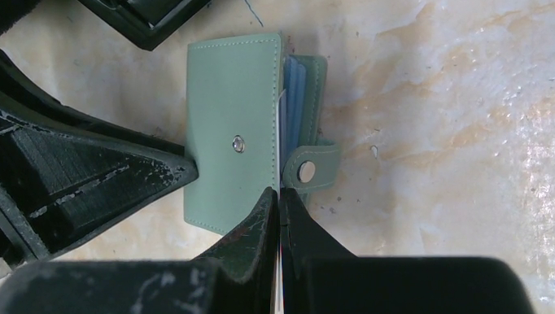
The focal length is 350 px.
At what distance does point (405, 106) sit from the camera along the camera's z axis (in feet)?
0.548

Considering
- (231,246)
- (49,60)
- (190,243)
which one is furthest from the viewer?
(49,60)

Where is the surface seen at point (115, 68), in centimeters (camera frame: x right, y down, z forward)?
(-11.2, -6.1, 24.6)

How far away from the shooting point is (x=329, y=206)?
0.624 ft

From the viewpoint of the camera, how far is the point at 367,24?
0.557 ft

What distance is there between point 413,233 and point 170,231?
156 mm

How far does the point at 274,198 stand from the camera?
131 mm

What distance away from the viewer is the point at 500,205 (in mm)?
155

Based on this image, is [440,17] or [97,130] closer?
[440,17]

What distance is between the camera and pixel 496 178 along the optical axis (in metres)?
0.154

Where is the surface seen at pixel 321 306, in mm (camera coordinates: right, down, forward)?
(4, 13, 32)

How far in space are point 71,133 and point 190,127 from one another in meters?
0.057

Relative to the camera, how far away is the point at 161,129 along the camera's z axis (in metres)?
0.234

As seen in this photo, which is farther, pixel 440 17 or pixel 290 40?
pixel 290 40

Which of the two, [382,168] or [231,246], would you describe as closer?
[231,246]

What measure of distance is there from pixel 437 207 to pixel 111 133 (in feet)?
0.582

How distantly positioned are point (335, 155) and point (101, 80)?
182 millimetres

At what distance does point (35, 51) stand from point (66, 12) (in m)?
0.047

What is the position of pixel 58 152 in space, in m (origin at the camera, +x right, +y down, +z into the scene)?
(-0.104, -0.002, 0.169)

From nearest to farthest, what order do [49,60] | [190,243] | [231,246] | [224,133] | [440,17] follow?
[231,246] < [440,17] < [224,133] < [190,243] < [49,60]

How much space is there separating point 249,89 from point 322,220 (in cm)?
8.1

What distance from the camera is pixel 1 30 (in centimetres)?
21.6

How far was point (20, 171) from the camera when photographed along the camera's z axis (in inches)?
6.53
